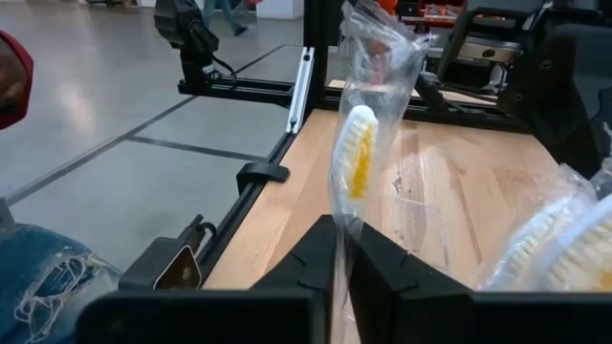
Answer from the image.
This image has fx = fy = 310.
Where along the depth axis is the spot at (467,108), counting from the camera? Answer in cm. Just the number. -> 52.6
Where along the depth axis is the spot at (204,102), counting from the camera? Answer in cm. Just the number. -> 277.7
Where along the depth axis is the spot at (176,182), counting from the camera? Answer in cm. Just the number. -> 177.4
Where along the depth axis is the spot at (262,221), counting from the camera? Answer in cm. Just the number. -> 31.9
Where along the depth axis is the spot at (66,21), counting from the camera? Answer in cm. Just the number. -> 469.0
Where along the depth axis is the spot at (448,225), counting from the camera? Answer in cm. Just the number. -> 31.9
